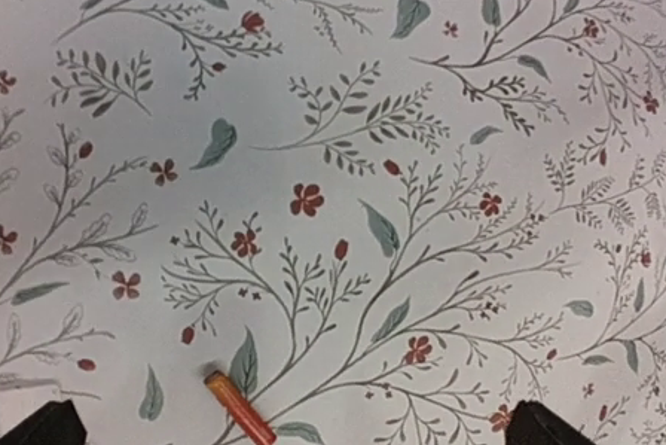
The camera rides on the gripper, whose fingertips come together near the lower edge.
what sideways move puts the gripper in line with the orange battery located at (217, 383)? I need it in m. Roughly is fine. left 0.03
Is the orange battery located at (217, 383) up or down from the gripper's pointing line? down
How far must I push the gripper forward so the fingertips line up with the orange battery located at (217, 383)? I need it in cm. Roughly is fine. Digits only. 9
